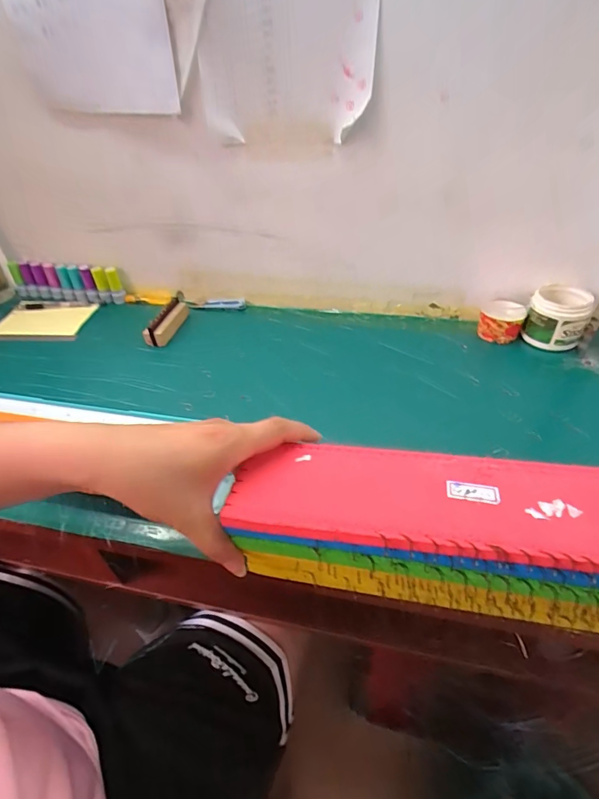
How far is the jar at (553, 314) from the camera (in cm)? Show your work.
Edges: (567, 286), (549, 351)
Actual span ≈ 9.4 cm
Apparent span = √((567 − 549)² + (351 − 286)²) = 67 px
Focal length ≈ 420 px
Depth = focal length × actual span / apparent span = 420 × 9.4 / 67 = 58.9 cm
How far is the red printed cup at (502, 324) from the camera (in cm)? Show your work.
Edges: (478, 321), (524, 321)
Actual span ≈ 6.7 cm
Apparent span = 524 − 478 = 46 px
Depth = focal length × actual span / apparent span = 420 × 6.7 / 46 = 61.2 cm
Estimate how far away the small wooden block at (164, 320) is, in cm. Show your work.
Edges: (185, 302), (147, 345)
Actual span ≈ 9.1 cm
Apparent span = √((185 − 147)² + (345 − 302)²) = 57 px
Depth = focal length × actual span / apparent span = 420 × 9.1 / 57 = 67.1 cm
